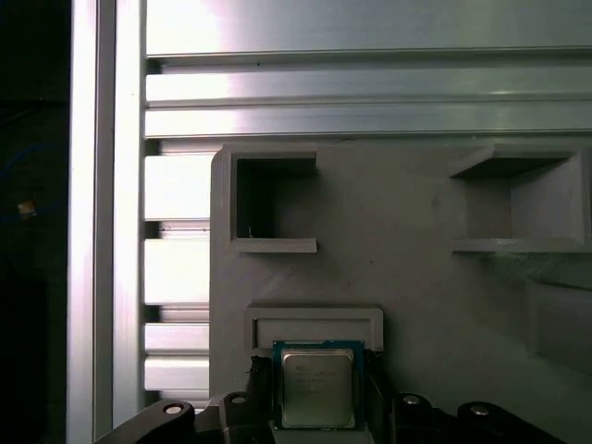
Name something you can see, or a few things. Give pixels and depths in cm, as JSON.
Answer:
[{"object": "tray", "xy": [416, 278], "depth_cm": 16.3}, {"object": "cpu", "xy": [316, 389], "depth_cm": 14.3}]

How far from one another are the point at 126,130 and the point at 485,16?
182mm

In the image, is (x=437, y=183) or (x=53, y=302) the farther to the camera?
(x=53, y=302)

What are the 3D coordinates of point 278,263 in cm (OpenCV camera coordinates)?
(-0.8, 1.7, 16.5)

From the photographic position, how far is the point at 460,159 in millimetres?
166

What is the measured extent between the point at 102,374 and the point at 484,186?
0.199 metres

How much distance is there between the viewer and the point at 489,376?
0.529 ft

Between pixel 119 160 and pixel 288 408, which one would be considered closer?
pixel 288 408

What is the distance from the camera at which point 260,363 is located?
14.4cm

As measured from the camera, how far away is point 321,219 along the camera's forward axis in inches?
6.52

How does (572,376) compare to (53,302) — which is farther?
(53,302)

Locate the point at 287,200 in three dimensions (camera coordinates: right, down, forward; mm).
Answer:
(-4, -12, 166)

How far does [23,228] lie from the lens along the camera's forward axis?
1.050 m

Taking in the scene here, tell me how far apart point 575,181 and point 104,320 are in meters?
0.205

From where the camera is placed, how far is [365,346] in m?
0.153

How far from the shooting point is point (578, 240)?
124mm

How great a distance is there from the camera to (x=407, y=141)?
0.172 metres

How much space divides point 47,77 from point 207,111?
1.192 metres
